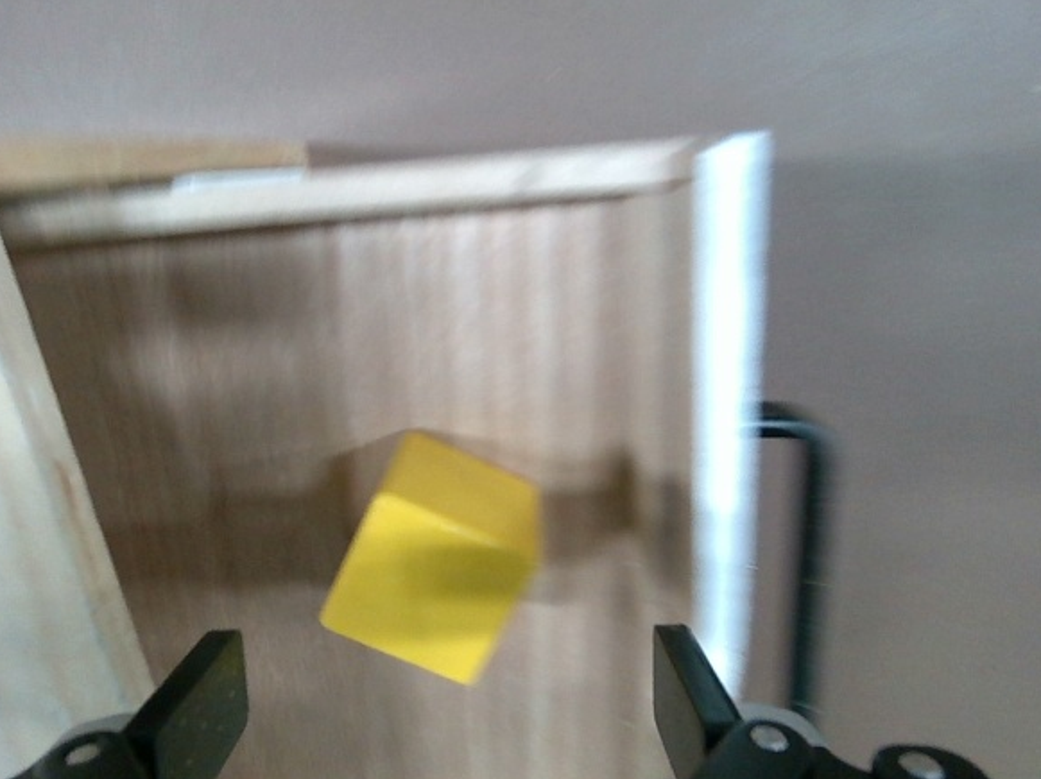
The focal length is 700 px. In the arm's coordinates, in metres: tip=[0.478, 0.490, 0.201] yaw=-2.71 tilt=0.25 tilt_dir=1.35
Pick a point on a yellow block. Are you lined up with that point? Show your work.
Yellow block: at (434, 557)
Where the gripper would land: (467, 581)
Offset right in the picture ~ -0.008 m
Offset up in the picture ~ 0.007 m
Picture right, in the arm's axes = (cos(yaw), sin(yaw)) = (cos(-2.71), sin(-2.71)) = (-0.908, -0.418)
Picture up, in the arm's axes = (-sin(yaw), cos(yaw)) = (0.418, -0.908)
Move = offset right * picture right + offset up * picture up = -0.008 * (-0.908, -0.418) + 0.007 * (0.418, -0.908) = (0.010, -0.003) m
Target = tip + move = (0.478, 0.490) + (0.010, -0.003) = (0.488, 0.487) m
Length of the move = sqrt(0.010**2 + (-0.003)**2) = 0.010 m
Lined up (within 0.02 m)? 0.010 < 0.02, so yes
